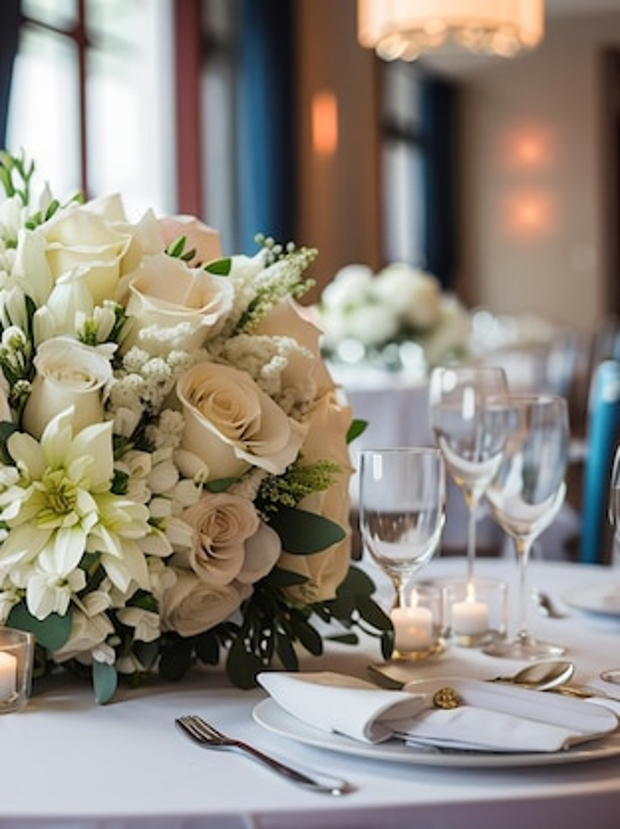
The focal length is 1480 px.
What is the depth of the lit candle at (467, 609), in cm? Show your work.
Endpoints: (469, 582), (469, 636)
Physical span ≈ 5.3 cm
Span in pixels = 636 - 582 = 54 px
Depth = focal length * physical span / span in pixels = 1480 * 5.3 / 54 = 145.3 cm
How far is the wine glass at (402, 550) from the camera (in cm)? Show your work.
Endpoints: (401, 448), (401, 660)
Physical span ≈ 17.8 cm
Span in pixels = 660 - 448 = 212 px
Depth = focal length * physical span / span in pixels = 1480 * 17.8 / 212 = 124.3 cm
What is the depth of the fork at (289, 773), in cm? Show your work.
Endpoints: (174, 719), (345, 795)
Physical span ≈ 12.9 cm
Span in pixels = sqrt((345 - 174)^2 + (795 - 719)^2) = 187 px
Depth = focal length * physical span / span in pixels = 1480 * 12.9 / 187 = 102.1 cm
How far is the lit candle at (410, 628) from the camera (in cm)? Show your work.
Endpoints: (413, 589), (420, 659)
Physical span ≈ 6.4 cm
Span in pixels = sqrt((420 - 413)^2 + (659 - 589)^2) = 70 px
Depth = focal length * physical span / span in pixels = 1480 * 6.4 / 70 = 135.3 cm
